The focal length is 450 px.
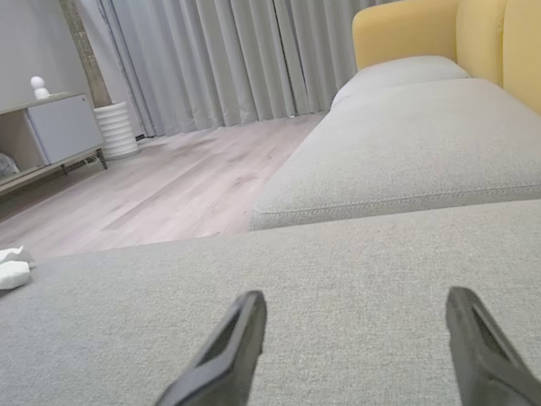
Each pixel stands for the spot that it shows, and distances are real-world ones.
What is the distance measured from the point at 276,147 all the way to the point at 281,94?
1143 millimetres

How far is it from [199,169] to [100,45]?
187.9cm

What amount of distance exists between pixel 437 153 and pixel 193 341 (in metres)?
0.527

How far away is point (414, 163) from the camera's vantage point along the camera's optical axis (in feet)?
2.240

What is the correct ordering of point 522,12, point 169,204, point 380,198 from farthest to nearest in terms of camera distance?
point 169,204, point 522,12, point 380,198

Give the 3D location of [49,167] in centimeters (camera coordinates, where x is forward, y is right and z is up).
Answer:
(277.6, -121.0, 18.1)

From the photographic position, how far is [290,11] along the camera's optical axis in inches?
142.30

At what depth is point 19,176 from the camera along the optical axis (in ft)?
8.564

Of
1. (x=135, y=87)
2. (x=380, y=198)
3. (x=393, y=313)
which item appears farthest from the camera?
(x=135, y=87)

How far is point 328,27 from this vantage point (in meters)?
3.574

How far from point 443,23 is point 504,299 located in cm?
264.9

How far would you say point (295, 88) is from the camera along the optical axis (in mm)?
3779

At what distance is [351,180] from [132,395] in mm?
489

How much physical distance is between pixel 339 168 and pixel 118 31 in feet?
12.269

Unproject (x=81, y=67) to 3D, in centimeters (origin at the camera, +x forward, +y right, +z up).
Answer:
(367.2, -134.2, 95.9)

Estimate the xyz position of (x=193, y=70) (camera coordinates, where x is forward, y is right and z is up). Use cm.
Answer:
(395.0, -59.2, 105.1)

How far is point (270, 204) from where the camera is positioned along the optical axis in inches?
28.16

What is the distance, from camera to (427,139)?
760 mm

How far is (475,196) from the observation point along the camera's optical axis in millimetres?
598

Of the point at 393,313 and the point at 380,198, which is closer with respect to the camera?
the point at 393,313

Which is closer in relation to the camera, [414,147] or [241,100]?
[414,147]

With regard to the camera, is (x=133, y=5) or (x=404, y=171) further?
(x=133, y=5)

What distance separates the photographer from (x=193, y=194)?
2199 mm
